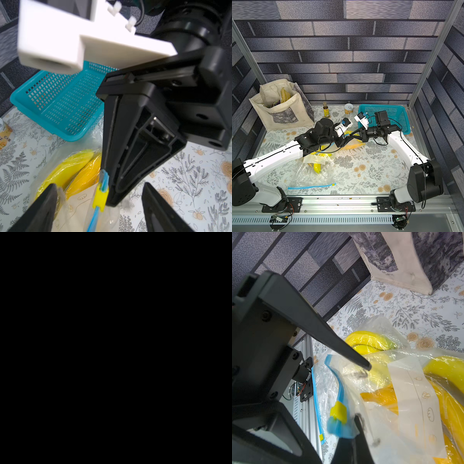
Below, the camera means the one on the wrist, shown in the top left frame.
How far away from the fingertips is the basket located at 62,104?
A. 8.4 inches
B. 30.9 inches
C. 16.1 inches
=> C
